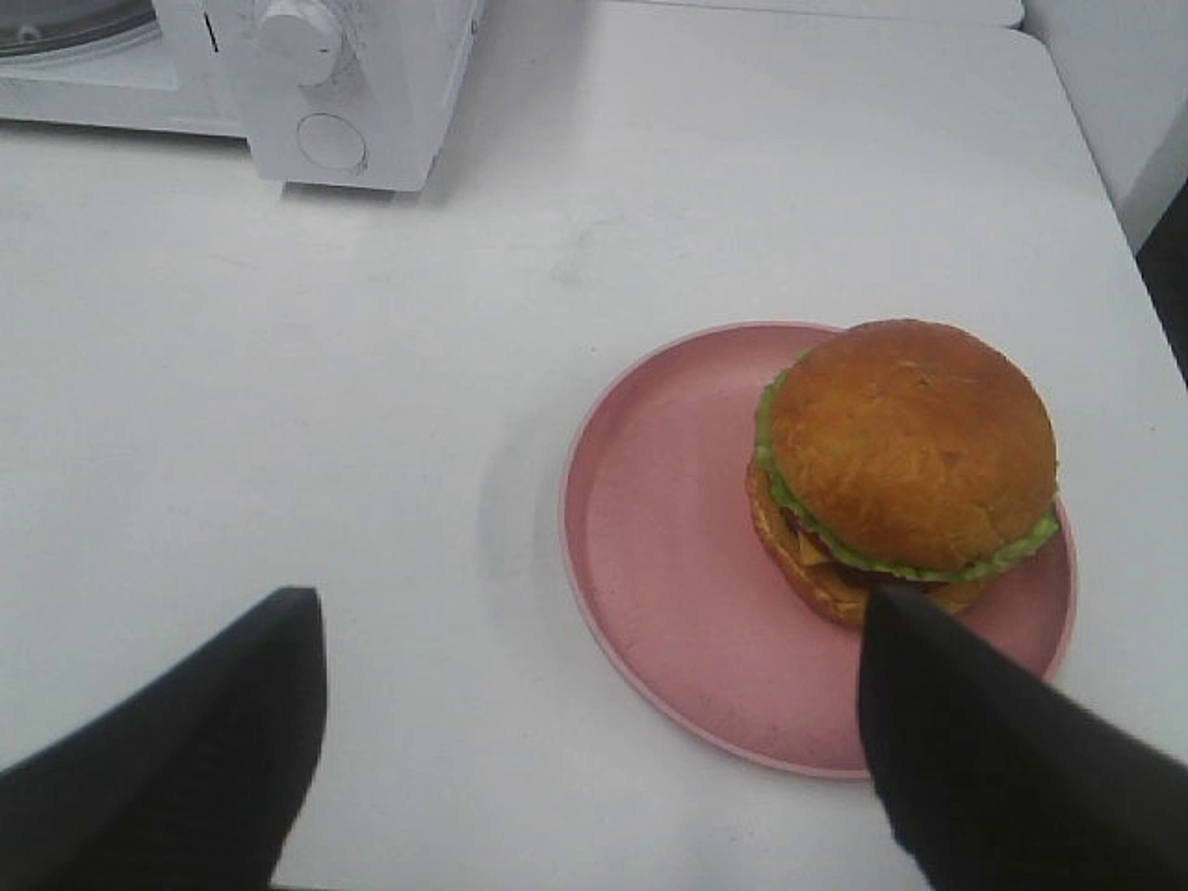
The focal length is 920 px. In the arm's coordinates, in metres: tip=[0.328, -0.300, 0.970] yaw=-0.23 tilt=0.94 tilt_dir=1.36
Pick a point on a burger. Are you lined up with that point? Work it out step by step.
Burger: pixel (901, 468)
Spot straight below the gripper: (600, 879)
Error right in the image ~ 0.106 m
Error up in the image ~ 0.117 m
Image right, in the arm's axes = (cos(yaw), sin(yaw)) = (cos(-0.23), sin(-0.23)) = (0.974, -0.228)
Image up, in the arm's axes = (-sin(yaw), cos(yaw)) = (0.228, 0.974)
Move = error right * image right + error up * image up = 0.106 * (0.974, -0.228) + 0.117 * (0.228, 0.974) = (0.130, 0.090) m
Goal = tip + move = (0.328, -0.300) + (0.130, 0.090) = (0.458, -0.210) m
Length of the move = sqrt(0.130**2 + 0.090**2) = 0.158 m
Lined up (within 0.02 m)? 0.158 >= 0.02, so no
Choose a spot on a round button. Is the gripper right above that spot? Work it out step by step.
Round button: pixel (331, 143)
Spot straight below the gripper: (600, 879)
Error right in the image ~ -0.138 m
Error up in the image ~ 0.347 m
Image right, in the arm's axes = (cos(yaw), sin(yaw)) = (cos(-0.23), sin(-0.23)) = (0.974, -0.228)
Image up, in the arm's axes = (-sin(yaw), cos(yaw)) = (0.228, 0.974)
Move = error right * image right + error up * image up = -0.138 * (0.974, -0.228) + 0.347 * (0.228, 0.974) = (-0.055, 0.369) m
Goal = tip + move = (0.328, -0.300) + (-0.055, 0.369) = (0.273, 0.069) m
Length of the move = sqrt((-0.055)**2 + 0.369**2) = 0.373 m
Lined up (within 0.02 m)? 0.373 >= 0.02, so no
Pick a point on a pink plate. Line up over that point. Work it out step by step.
Pink plate: pixel (691, 611)
Spot straight below the gripper: (600, 879)
Error right in the image ~ 0.039 m
Error up in the image ~ 0.096 m
Image right, in the arm's axes = (cos(yaw), sin(yaw)) = (cos(-0.23), sin(-0.23)) = (0.974, -0.228)
Image up, in the arm's axes = (-sin(yaw), cos(yaw)) = (0.228, 0.974)
Move = error right * image right + error up * image up = 0.039 * (0.974, -0.228) + 0.096 * (0.228, 0.974) = (0.060, 0.085) m
Goal = tip + move = (0.328, -0.300) + (0.060, 0.085) = (0.388, -0.215) m
Length of the move = sqrt(0.060**2 + 0.085**2) = 0.104 m
Lined up before the move (within 0.02 m)? 0.104 >= 0.02, so no
